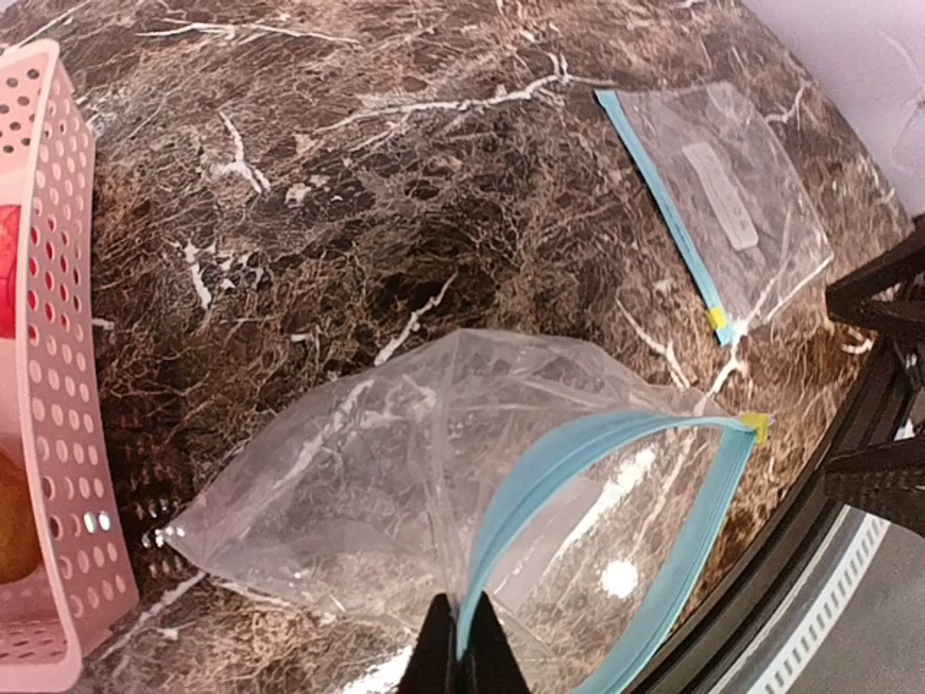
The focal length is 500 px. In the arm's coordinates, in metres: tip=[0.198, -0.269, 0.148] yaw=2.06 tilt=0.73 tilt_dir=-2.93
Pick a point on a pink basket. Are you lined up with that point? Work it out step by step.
Pink basket: at (59, 610)
Spot straight below the gripper: (391, 542)
Offset right in the picture ≈ -0.124 m
Offset up in the picture ≈ -0.026 m
Picture right, in the arm's axes = (cos(yaw), sin(yaw)) = (cos(2.06), sin(2.06)) = (-0.470, 0.883)
Picture up, in the arm's axes = (-sin(yaw), cos(yaw)) = (-0.883, -0.470)
Move = offset right × picture right + offset up × picture up = -0.124 × (-0.470, 0.883) + (-0.026) × (-0.883, -0.470) = (0.081, -0.097) m
Goal = tip + move = (0.198, -0.269) + (0.081, -0.097) = (0.279, -0.366) m
Distance to move = √(0.081² + (-0.097)²) = 0.126 m
Lined up (within 0.02 m)? 0.126 ≥ 0.02, so no
